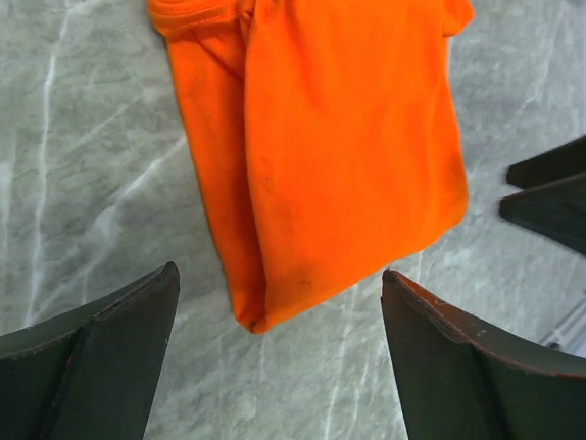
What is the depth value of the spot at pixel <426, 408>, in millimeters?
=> About 98 mm
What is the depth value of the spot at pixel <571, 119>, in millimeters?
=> About 579 mm
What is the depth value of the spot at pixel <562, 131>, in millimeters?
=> About 556 mm
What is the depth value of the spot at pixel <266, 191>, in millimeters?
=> About 193 mm
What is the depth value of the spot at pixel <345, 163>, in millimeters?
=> About 225 mm
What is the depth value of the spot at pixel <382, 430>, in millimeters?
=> About 320 mm
